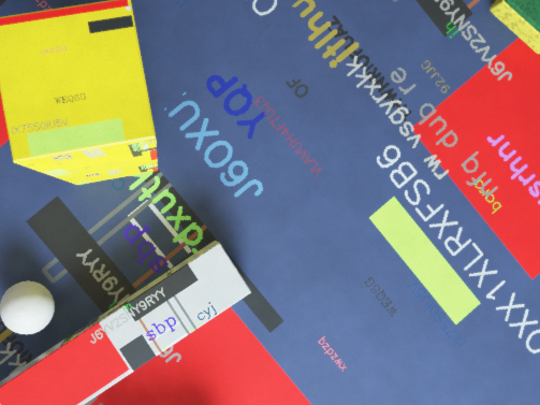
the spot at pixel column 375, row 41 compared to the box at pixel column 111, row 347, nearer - the box at pixel column 111, row 347
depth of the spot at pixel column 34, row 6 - 18.9 in
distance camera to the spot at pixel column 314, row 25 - 20.5 in
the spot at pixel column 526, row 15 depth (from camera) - 20.4 in
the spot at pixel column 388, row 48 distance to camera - 20.9 in
